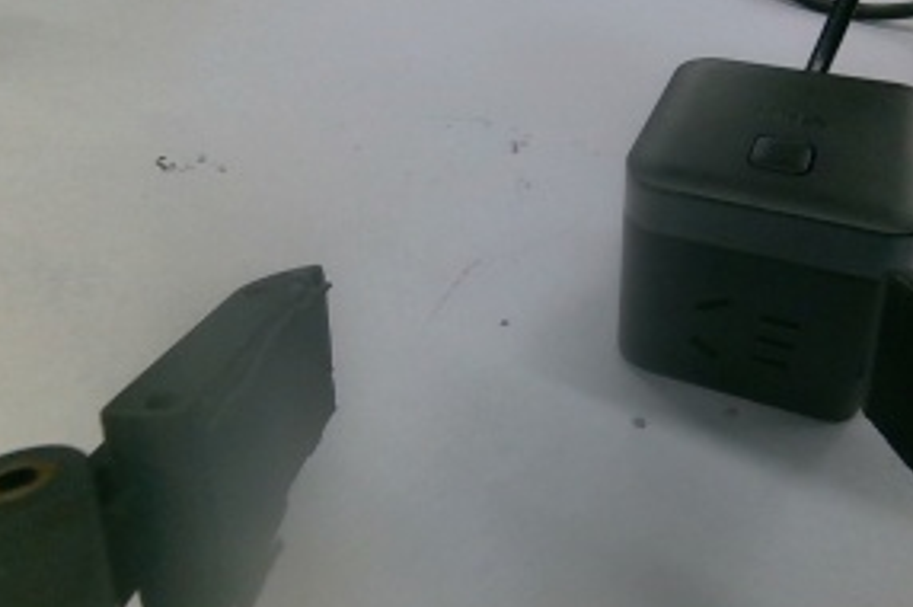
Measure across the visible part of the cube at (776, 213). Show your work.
True size ≈ 7.9 cm
Endpoints: (726, 389), (818, 67)
Apparent size = √((818 - 726)² + (389 - 67)²) = 335 px
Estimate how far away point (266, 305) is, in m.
0.086
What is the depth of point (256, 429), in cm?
7.7
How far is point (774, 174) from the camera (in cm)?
13.5
